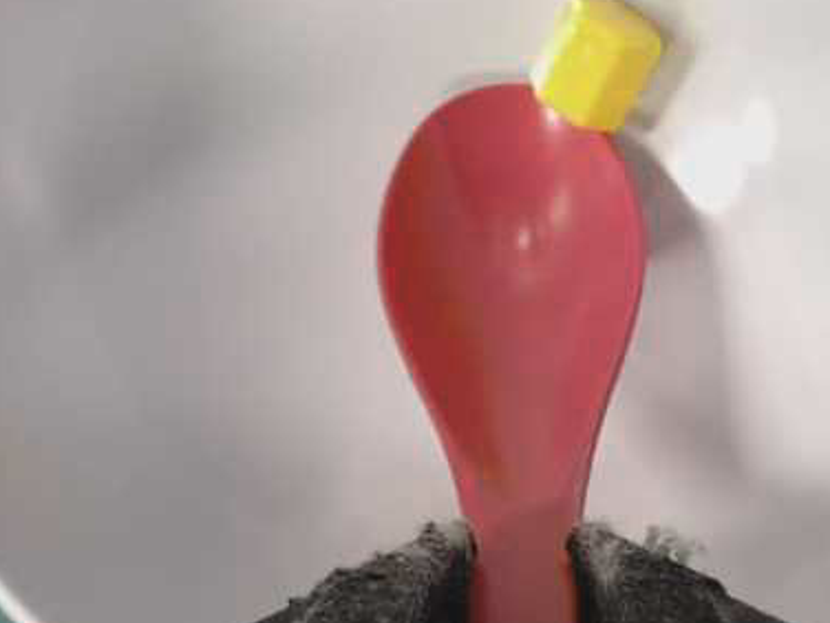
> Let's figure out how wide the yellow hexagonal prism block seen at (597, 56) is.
~1.6 centimeters
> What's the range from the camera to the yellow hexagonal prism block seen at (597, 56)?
~19.4 centimeters
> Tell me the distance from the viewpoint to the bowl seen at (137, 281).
~21.3 centimeters
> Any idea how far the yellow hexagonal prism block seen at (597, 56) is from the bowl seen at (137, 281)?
~7.5 centimeters
